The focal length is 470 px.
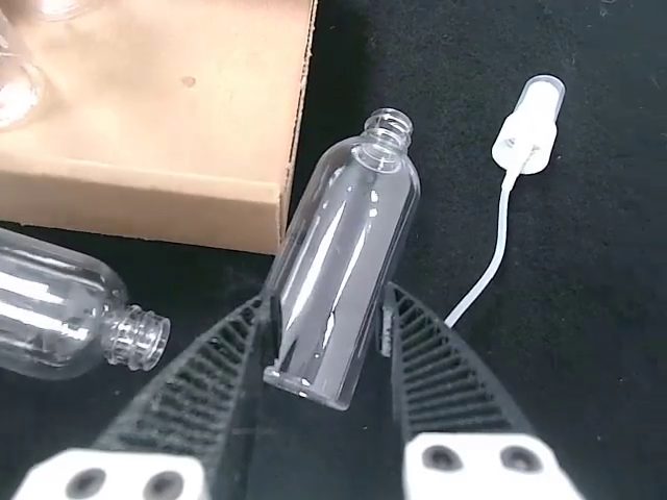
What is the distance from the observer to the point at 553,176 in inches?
8.21

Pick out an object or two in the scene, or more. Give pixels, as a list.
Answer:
- uncapped clear plastic bottle (345,260)

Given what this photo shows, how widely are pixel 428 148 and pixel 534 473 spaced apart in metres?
0.16

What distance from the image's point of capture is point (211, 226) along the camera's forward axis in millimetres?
166

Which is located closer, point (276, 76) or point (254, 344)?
point (254, 344)

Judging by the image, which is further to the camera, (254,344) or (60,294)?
(60,294)

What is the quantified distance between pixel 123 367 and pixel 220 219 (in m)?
0.07

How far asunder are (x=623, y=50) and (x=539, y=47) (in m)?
0.04

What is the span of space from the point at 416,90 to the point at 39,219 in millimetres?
168

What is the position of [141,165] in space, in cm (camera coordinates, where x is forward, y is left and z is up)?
(19.8, 7.8, 3.4)

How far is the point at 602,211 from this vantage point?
204 millimetres

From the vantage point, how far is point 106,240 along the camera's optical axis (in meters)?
0.19

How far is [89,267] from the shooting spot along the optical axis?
0.16 meters

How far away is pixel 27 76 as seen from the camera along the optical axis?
0.20 metres

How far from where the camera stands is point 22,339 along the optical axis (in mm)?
150

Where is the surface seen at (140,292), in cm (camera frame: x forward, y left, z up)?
(18.2, 7.2, -1.8)

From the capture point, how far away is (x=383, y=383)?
175 mm

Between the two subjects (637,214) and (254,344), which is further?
(637,214)
